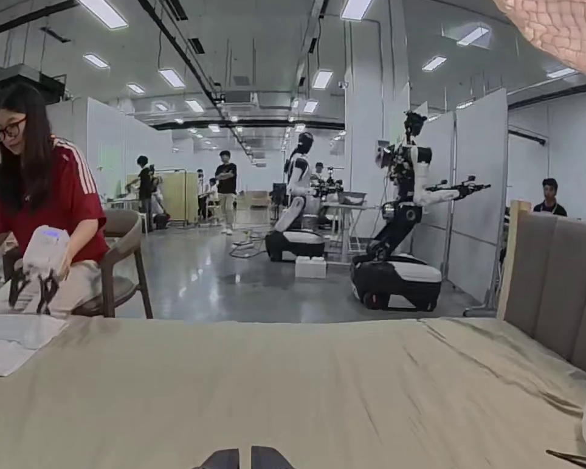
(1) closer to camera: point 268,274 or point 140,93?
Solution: Point 268,274
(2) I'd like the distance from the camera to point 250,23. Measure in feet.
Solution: About 20.3 feet
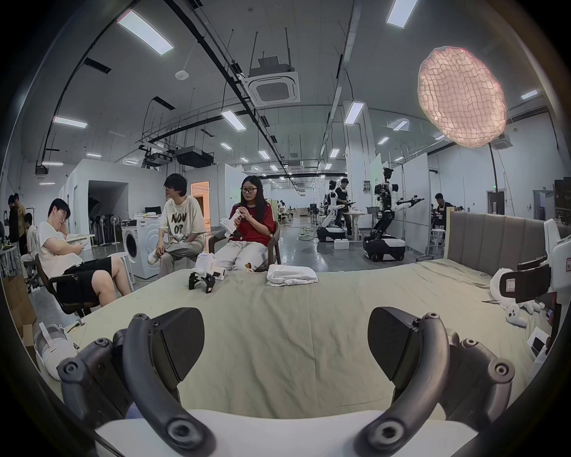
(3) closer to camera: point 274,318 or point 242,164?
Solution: Point 274,318
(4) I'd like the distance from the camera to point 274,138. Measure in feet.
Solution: About 22.6 feet
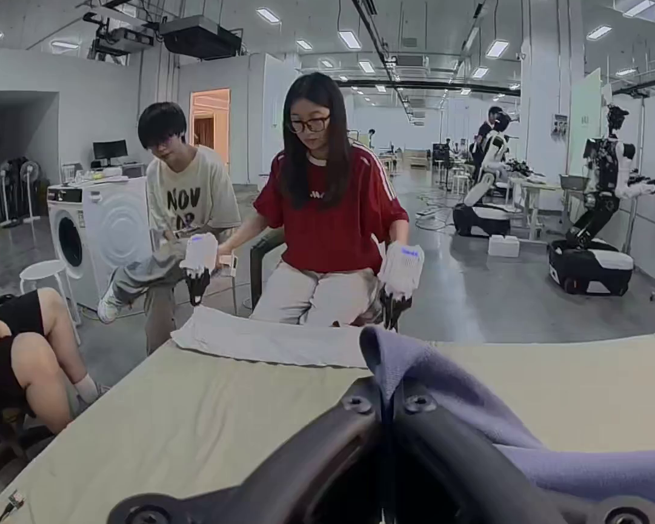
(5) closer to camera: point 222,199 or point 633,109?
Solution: Point 222,199
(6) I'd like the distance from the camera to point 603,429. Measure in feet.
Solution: About 1.7 feet
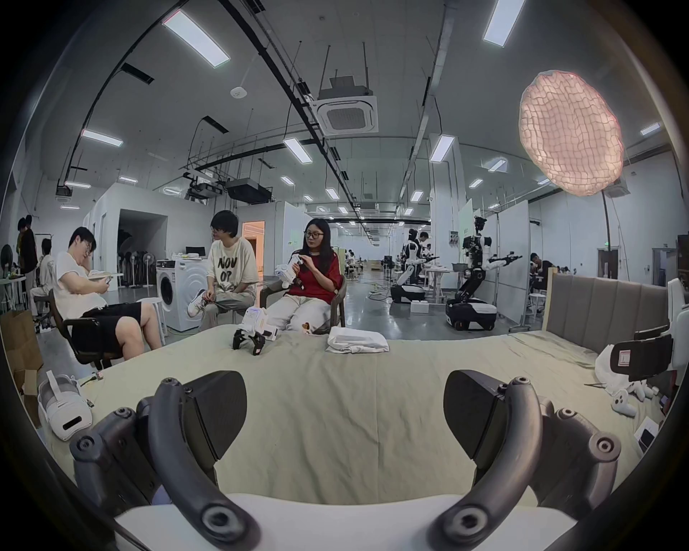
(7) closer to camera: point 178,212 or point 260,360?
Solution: Point 260,360
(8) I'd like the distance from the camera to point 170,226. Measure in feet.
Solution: About 15.8 feet
